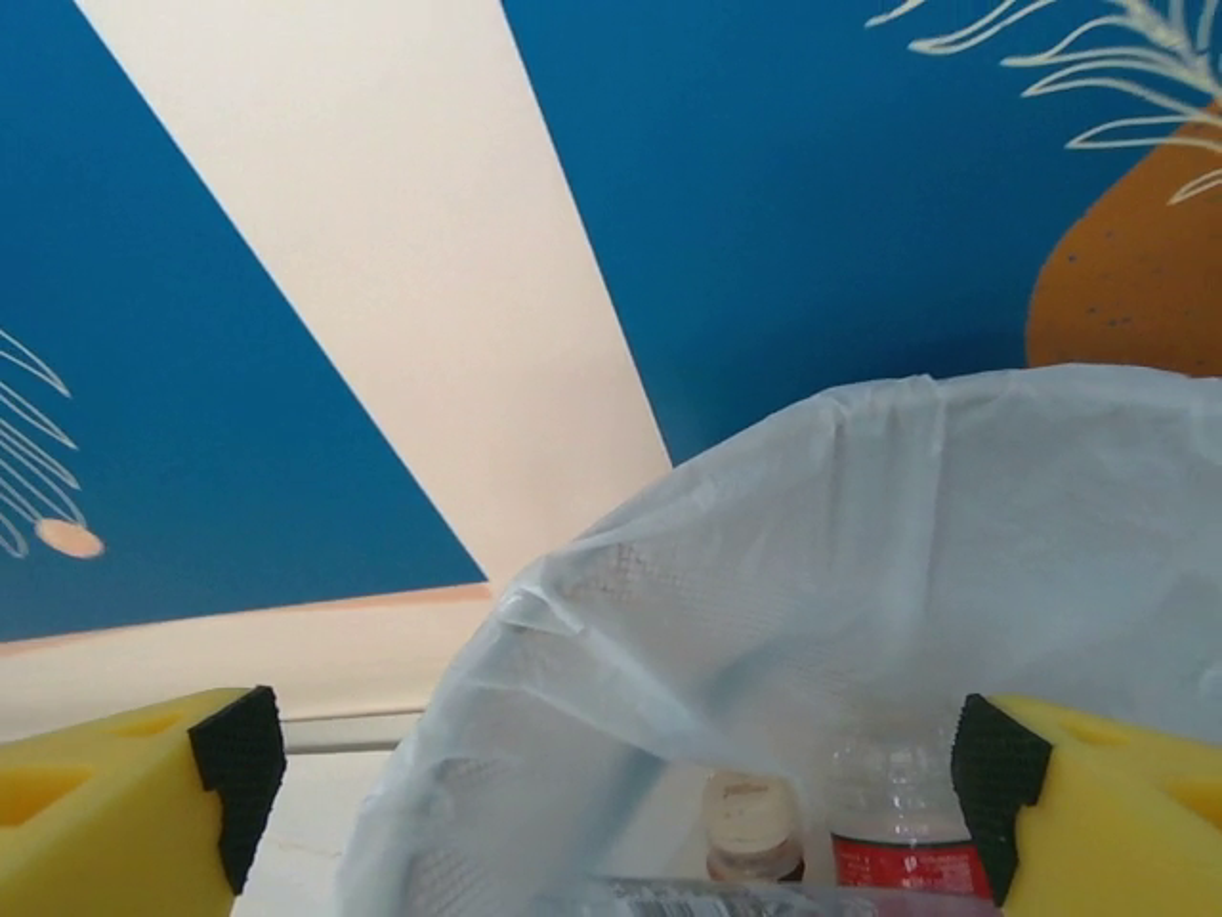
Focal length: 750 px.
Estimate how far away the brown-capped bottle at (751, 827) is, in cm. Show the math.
Real size ≈ 3.5 cm
Endpoints: (705, 827), (799, 827)
Apparent size = 799 - 705 = 94 px
Depth = focal length * real size / apparent size = 750 * 3.5 / 94 = 27.9 cm
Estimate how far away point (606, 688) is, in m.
0.21
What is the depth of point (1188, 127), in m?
0.22
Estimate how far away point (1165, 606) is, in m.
0.21
